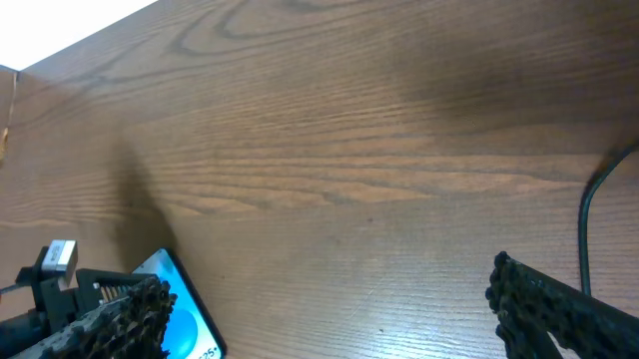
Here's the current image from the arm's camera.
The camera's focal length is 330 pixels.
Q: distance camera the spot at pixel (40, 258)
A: 35 cm.
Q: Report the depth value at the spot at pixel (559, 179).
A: 24 cm.
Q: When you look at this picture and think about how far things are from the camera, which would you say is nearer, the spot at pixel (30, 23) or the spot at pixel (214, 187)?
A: The spot at pixel (214, 187).
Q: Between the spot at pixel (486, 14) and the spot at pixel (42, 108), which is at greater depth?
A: The spot at pixel (42, 108).
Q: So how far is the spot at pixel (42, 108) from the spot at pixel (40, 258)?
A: 44 cm.
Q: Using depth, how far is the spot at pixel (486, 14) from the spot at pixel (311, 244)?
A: 26 cm.
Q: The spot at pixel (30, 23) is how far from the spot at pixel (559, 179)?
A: 80 cm.
